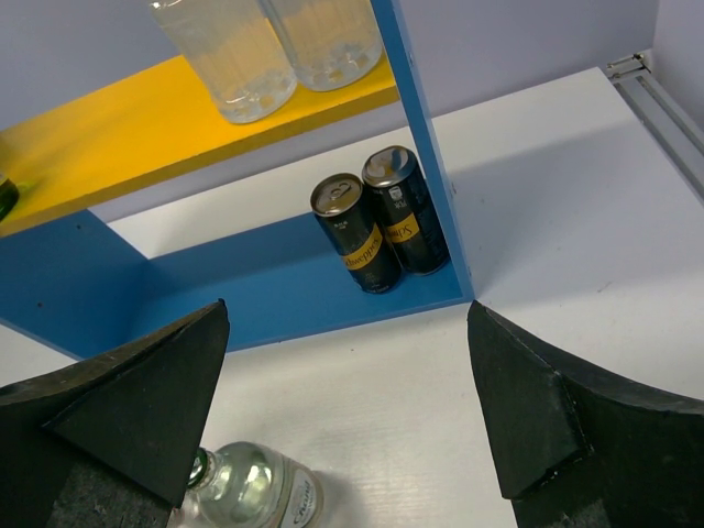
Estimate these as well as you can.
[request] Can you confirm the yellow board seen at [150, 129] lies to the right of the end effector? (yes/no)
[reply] no
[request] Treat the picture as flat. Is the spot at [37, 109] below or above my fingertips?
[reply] The spot at [37, 109] appears above the fingertips in the picture.
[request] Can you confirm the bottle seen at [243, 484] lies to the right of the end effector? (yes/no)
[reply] no
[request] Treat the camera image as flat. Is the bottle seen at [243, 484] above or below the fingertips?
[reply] The bottle seen at [243, 484] appears below the fingertips in the camera image.
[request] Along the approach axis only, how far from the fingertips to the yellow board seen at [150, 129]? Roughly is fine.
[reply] The axial distance from the jaws to the yellow board seen at [150, 129] is 24 cm.
